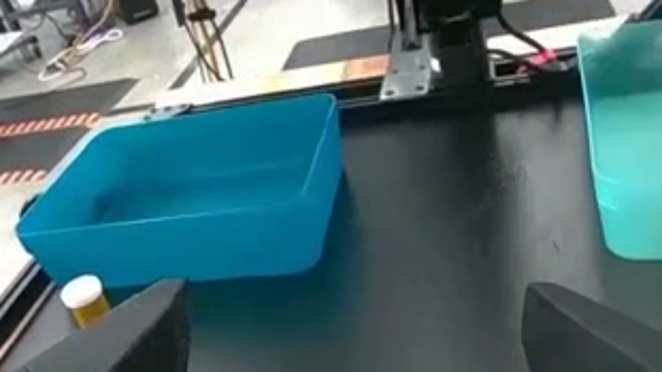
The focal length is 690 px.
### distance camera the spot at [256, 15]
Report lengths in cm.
I'd estimate 393.3 cm.

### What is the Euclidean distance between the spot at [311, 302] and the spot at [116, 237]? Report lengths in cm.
It's about 16.3 cm.

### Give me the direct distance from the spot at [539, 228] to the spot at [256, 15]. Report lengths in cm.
Roughly 361.4 cm.

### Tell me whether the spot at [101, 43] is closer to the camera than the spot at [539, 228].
No

